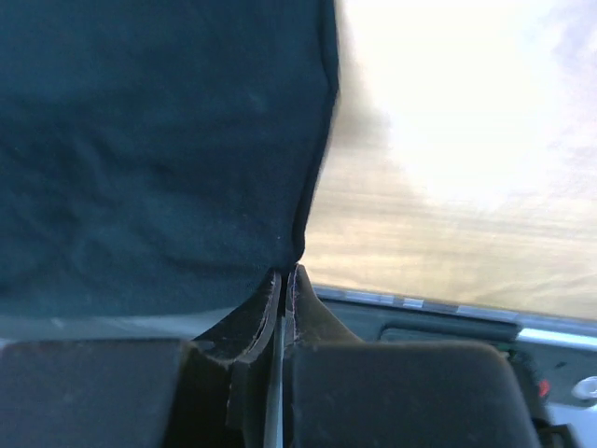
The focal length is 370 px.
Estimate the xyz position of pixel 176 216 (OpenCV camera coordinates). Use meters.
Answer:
(-0.084, -0.007, 0.250)

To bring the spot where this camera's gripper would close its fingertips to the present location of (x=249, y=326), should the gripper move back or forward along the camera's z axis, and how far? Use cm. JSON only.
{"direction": "back", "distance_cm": 6.3}

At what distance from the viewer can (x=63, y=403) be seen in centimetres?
3.1

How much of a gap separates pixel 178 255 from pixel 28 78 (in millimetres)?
142

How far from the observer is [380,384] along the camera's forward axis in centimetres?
3.1

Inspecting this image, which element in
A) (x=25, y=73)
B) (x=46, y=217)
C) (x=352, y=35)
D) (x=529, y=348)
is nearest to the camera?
(x=352, y=35)

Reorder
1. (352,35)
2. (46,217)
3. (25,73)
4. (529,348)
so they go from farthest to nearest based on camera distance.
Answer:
(529,348) → (46,217) → (25,73) → (352,35)

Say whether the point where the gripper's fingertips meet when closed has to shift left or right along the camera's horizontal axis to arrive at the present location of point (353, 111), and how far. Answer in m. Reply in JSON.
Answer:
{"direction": "right", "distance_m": 0.036}

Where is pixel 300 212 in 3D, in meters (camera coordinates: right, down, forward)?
(0.000, -0.010, 0.250)

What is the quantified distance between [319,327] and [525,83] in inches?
7.59

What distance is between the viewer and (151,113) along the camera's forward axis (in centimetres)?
22.7

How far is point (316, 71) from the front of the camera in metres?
0.20

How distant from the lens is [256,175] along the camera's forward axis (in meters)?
0.24

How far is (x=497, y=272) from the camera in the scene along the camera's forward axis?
27.3 centimetres

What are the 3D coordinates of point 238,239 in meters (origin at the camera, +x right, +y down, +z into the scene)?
(-0.042, 0.009, 0.250)

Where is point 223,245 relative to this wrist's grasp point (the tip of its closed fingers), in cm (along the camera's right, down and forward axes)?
(-4.7, -0.7, 10.3)

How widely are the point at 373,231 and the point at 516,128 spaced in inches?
4.25

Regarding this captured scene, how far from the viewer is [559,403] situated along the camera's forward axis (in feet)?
1.16

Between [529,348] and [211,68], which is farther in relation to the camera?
[529,348]

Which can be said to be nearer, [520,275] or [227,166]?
[227,166]

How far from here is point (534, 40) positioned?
0.19 metres

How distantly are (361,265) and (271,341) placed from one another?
21.2 cm

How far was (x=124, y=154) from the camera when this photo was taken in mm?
242

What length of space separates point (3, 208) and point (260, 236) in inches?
7.32

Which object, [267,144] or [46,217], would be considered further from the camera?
[46,217]

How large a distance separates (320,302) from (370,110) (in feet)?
0.49

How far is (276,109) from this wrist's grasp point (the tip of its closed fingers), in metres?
0.11
